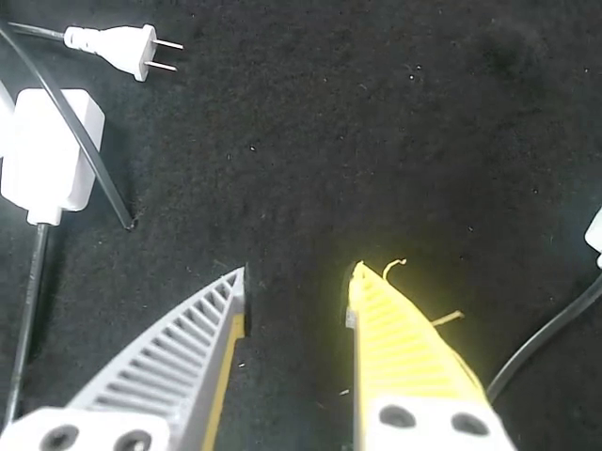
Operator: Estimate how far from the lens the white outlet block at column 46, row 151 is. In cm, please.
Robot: Roughly 16.6 cm from the viewpoint.
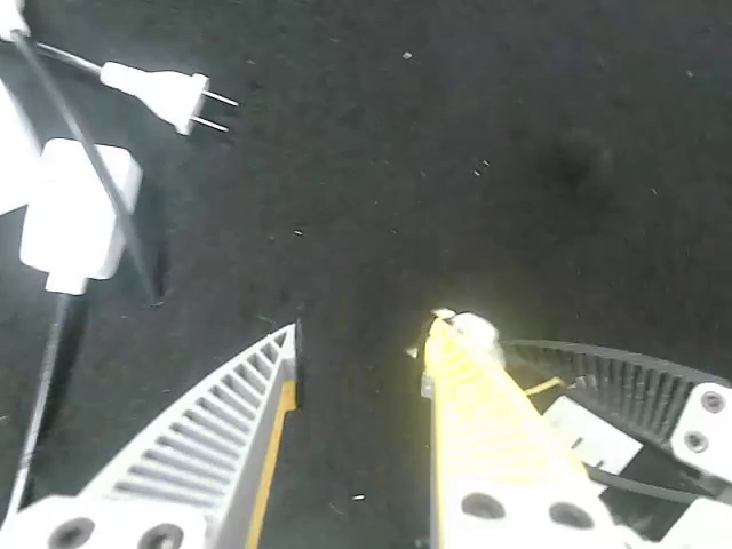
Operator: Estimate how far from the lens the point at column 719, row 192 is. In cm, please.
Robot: Roughly 24.4 cm from the viewpoint.
